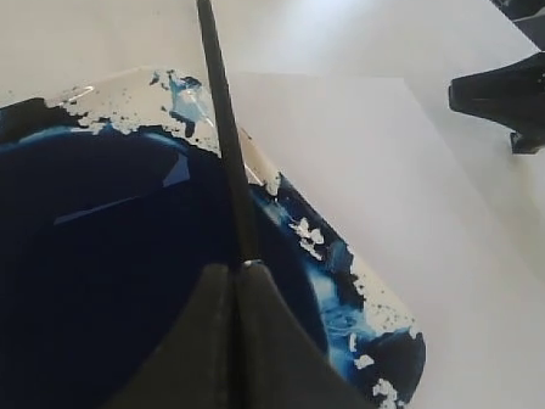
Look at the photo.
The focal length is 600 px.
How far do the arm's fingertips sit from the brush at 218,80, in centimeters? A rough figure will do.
About 28 centimeters.
